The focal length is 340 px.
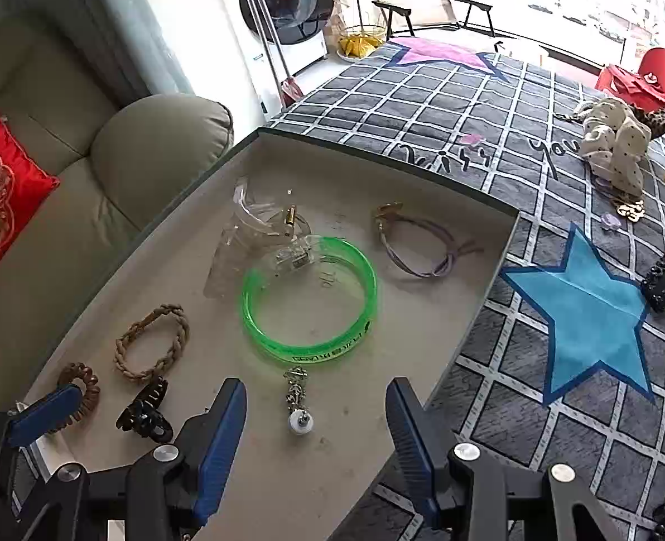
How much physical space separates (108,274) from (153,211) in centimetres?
29.7

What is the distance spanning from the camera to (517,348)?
166 mm

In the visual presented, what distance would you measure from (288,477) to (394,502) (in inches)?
2.09

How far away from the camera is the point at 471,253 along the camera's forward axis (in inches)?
7.78

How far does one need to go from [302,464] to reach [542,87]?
0.476m

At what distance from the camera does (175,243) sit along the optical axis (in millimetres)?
236

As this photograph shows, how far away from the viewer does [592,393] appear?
0.141m

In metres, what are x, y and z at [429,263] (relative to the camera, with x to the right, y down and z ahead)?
(0.058, -0.005, 0.199)

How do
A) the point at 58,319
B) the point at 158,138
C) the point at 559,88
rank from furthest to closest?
the point at 158,138 → the point at 58,319 → the point at 559,88

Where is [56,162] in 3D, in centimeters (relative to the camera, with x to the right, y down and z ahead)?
(-72.5, -31.1, 66.3)

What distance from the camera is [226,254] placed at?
0.645ft

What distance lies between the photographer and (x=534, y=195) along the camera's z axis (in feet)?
0.736

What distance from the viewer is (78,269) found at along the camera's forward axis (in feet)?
1.378

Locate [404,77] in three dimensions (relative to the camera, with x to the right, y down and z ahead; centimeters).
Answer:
(8.8, -23.2, 36.1)

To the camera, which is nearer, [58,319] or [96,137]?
[58,319]

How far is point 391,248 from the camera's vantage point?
8.21 inches

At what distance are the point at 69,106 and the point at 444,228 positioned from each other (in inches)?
40.34

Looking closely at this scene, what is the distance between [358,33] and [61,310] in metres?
2.021

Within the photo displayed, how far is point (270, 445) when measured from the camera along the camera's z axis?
0.154m

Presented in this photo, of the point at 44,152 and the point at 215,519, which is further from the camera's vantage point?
the point at 44,152

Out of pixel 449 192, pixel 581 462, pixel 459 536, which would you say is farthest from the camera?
pixel 449 192

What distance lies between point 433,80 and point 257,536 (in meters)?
0.448

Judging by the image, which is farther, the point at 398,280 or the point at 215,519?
the point at 398,280
